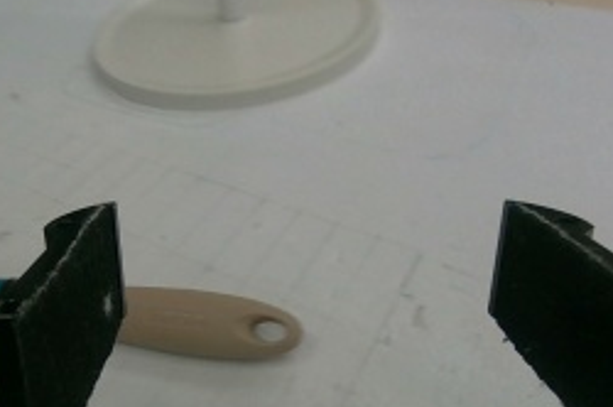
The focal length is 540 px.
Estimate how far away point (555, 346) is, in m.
0.084
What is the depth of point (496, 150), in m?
0.266
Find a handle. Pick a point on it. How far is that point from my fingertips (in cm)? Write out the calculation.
Where the fingertips would meet: pixel (294, 246), depth ≈ 11.2 cm
Handle: pixel (190, 322), depth ≈ 19.4 cm
Ahead = object depth - fingertip depth = 19.4 - 11.2 = 8.2 cm
Right of the fingertips ≈ -3.1 cm
Down from the fingertips ≈ 3.2 cm
Total distance = √(ahead² + right² + down²) = √(8.2² + (-3.1)² + 3.2²) = 9.3 cm
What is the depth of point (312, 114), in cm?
30.9
